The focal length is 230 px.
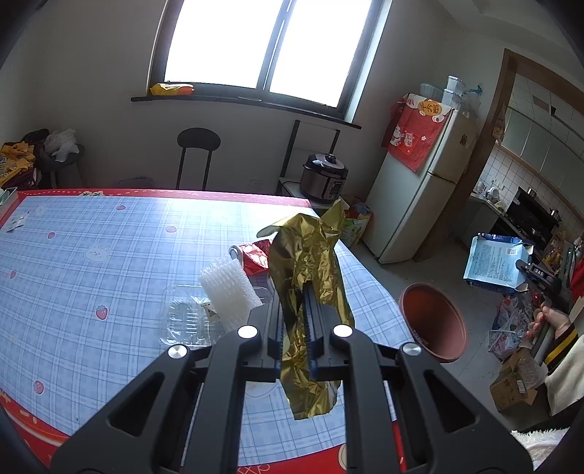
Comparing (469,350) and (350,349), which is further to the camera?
(469,350)

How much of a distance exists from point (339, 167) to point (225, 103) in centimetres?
78.8

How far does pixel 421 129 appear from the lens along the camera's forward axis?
129.1cm

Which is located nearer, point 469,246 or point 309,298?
point 309,298

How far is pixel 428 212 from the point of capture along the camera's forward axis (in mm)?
1554

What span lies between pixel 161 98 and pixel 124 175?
533 mm

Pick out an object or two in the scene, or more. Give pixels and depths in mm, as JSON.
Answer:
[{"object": "table", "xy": [110, 255], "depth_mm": 347}, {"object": "brown bin", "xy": [433, 321], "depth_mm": 580}]

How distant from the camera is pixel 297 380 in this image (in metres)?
0.097

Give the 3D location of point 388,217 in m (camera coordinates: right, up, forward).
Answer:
(0.761, 0.132, 1.674)

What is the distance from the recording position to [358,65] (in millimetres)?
1326

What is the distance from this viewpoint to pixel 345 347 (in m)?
0.069

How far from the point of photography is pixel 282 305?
0.102 metres

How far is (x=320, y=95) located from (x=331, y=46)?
42.3 centimetres

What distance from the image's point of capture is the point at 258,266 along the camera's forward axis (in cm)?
38.3

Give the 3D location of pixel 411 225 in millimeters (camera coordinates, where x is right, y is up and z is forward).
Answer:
(913, 64, 1566)

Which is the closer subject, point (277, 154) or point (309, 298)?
point (309, 298)

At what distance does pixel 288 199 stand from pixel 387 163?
1305 mm

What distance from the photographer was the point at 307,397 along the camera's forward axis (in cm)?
9.4
